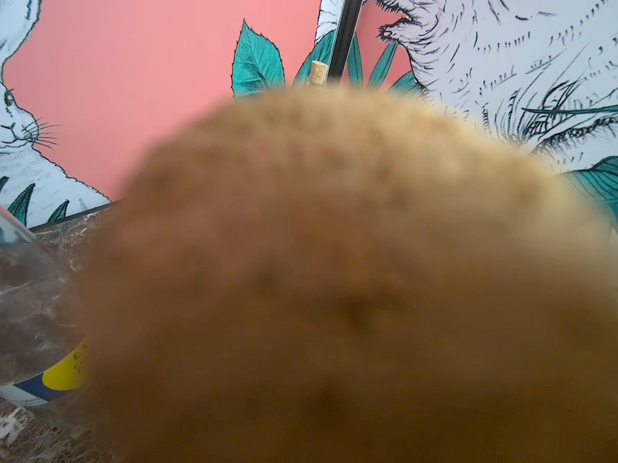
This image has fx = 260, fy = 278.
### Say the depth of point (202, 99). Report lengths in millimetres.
Looks like 511 mm.

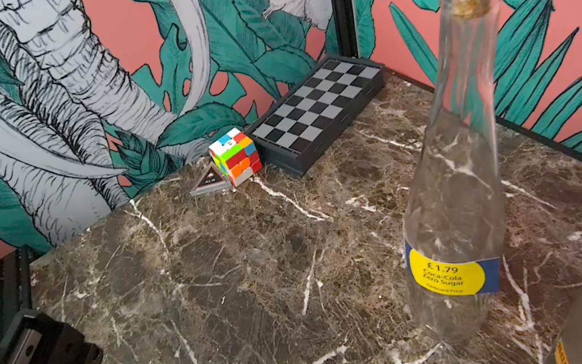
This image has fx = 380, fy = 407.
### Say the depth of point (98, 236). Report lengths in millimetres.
Looks like 613 mm.

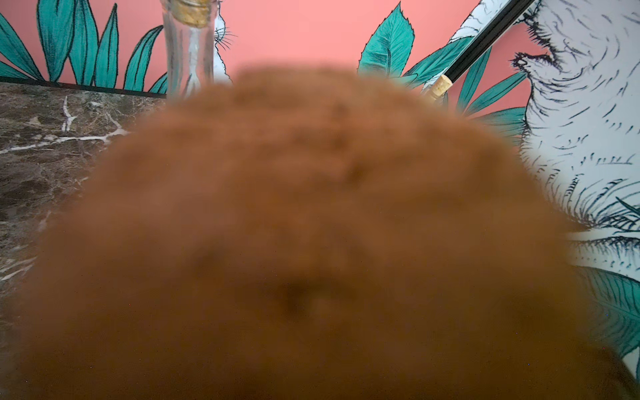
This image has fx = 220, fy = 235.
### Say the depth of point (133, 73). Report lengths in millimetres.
Looks like 431 mm.

